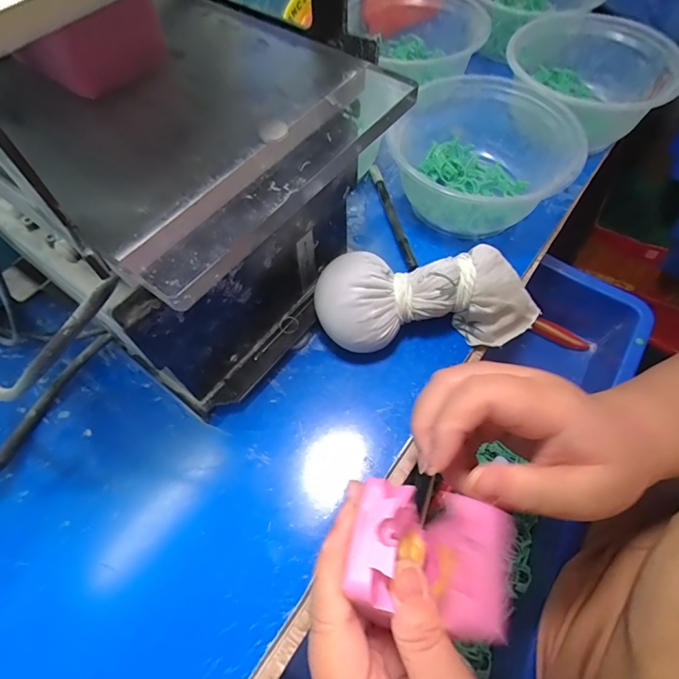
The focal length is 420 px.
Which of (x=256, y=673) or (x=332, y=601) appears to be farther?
(x=256, y=673)

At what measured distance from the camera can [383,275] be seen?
0.841 feet

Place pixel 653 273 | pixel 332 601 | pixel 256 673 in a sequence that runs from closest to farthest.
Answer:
pixel 332 601 < pixel 256 673 < pixel 653 273

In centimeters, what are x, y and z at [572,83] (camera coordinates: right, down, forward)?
(21.8, -24.0, 39.1)

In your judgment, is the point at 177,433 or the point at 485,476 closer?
the point at 485,476

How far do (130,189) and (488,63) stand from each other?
1.473ft

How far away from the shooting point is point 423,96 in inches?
13.13

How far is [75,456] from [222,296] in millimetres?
148

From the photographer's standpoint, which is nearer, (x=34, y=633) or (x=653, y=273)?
(x=34, y=633)

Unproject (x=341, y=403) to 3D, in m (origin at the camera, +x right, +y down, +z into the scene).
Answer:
(0.001, 0.041, 0.268)

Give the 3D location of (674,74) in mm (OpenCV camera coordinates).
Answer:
(268, -213, 335)

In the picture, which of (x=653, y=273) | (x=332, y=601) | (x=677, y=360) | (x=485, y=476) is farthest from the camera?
(x=653, y=273)

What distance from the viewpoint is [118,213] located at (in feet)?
0.47

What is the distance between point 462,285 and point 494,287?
2.0 centimetres

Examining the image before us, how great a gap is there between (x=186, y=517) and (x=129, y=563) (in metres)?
0.04

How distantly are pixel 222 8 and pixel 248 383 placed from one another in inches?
7.78

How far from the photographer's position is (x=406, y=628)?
15.2cm

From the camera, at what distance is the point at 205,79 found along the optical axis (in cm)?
18.0

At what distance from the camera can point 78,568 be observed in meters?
0.23

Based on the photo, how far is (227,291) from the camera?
0.21m

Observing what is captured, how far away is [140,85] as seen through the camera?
176 mm

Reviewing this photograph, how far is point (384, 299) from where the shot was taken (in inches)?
10.07

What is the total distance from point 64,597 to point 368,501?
17.7 centimetres
